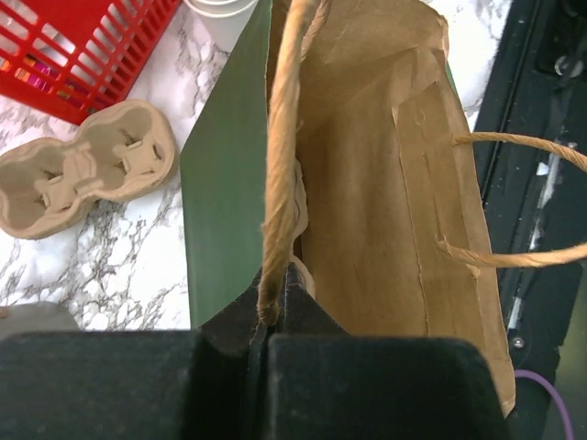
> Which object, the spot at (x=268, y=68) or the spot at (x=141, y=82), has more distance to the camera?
the spot at (x=141, y=82)
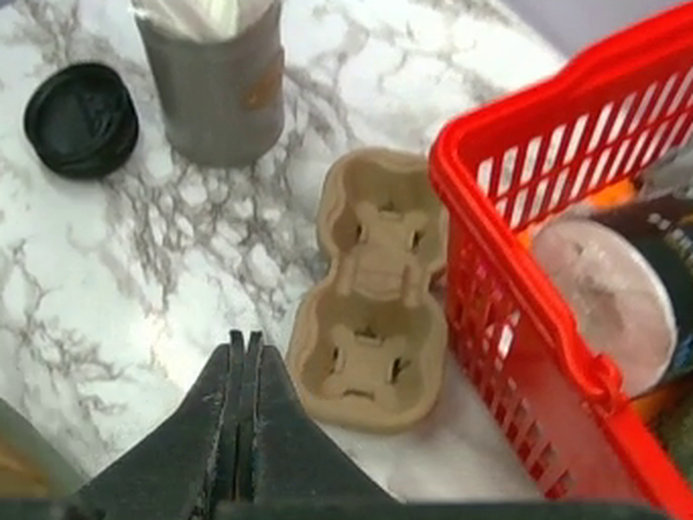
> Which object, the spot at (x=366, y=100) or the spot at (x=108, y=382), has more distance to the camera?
the spot at (x=366, y=100)
